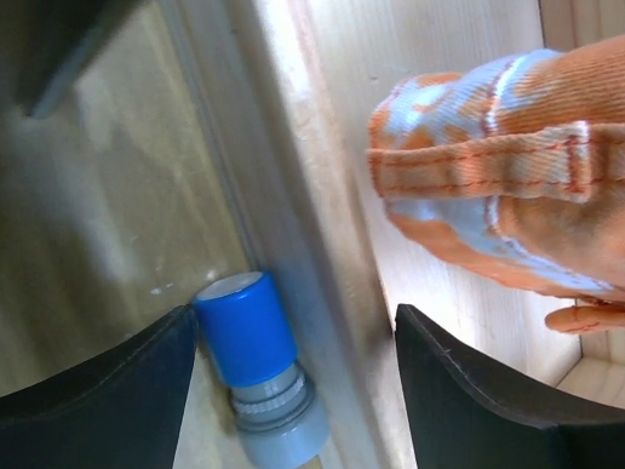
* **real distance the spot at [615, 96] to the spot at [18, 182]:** 0.143 m.
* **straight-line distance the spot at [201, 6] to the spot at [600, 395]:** 0.312 m.
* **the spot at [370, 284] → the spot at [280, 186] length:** 0.039 m.
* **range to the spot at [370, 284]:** 0.143 m.
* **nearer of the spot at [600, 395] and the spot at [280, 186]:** The spot at [280, 186].
